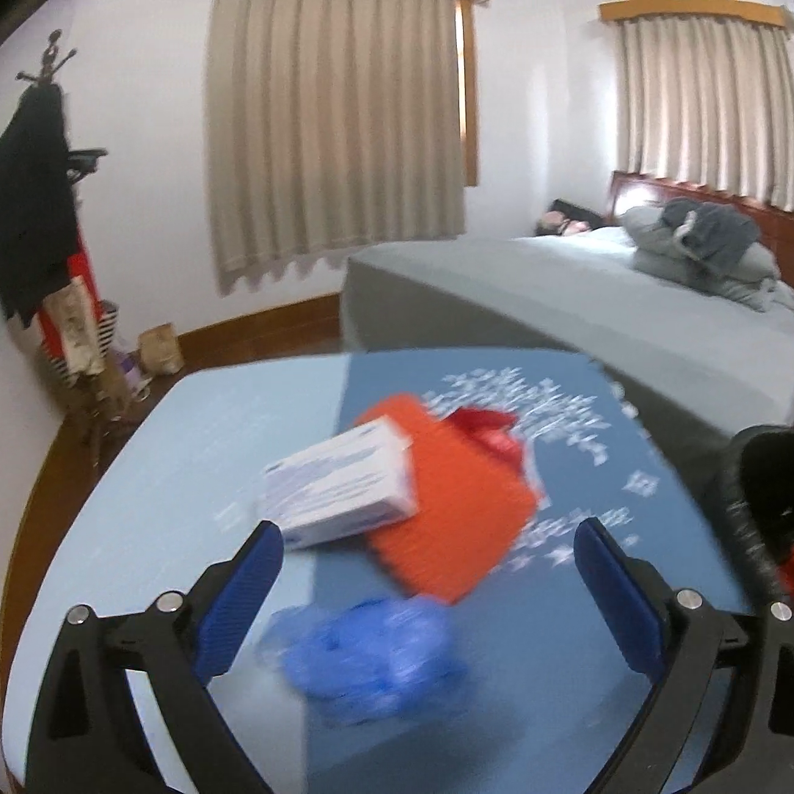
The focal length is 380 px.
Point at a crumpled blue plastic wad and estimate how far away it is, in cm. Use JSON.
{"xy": [367, 654], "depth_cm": 14.0}
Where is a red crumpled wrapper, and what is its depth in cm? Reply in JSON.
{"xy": [490, 431], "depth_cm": 25.8}
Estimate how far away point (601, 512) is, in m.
0.260
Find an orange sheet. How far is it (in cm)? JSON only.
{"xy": [459, 507], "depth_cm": 21.3}
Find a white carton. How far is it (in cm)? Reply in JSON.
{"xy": [337, 489], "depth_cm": 20.7}
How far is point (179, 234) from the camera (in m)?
1.439
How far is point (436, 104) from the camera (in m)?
1.678
